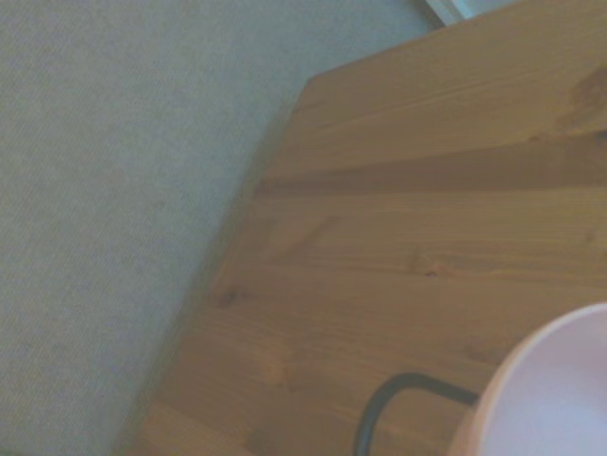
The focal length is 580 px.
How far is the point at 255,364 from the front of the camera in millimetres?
448

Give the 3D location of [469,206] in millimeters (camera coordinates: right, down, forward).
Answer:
(105, -15, 367)

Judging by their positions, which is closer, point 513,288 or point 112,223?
point 513,288

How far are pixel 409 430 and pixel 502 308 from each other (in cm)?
8.3

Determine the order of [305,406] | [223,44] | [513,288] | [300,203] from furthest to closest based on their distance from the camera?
[223,44], [300,203], [305,406], [513,288]

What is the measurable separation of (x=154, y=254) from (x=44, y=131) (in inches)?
6.23

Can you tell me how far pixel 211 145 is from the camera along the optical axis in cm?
64.5

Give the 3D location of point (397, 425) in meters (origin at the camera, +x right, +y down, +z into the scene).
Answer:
(0.053, 0.107, 0.323)

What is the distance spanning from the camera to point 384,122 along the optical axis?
48.7 centimetres

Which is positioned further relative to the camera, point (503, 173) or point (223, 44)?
point (223, 44)

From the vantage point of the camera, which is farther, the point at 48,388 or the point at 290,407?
the point at 48,388

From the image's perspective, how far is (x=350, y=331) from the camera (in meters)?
0.389

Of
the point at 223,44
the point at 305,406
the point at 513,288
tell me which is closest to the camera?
the point at 513,288

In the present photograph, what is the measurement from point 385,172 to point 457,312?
151mm

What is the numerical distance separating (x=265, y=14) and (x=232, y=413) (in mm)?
452

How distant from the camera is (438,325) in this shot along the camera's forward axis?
0.339 meters

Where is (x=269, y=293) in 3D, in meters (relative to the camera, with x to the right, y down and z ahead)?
(-0.027, 0.052, 0.483)

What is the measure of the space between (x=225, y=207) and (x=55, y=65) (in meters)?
0.222

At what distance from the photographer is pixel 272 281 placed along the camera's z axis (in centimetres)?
48.9

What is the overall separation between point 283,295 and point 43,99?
0.964 feet

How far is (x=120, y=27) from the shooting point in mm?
582

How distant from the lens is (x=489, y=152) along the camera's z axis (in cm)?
37.8

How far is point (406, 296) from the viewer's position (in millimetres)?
369
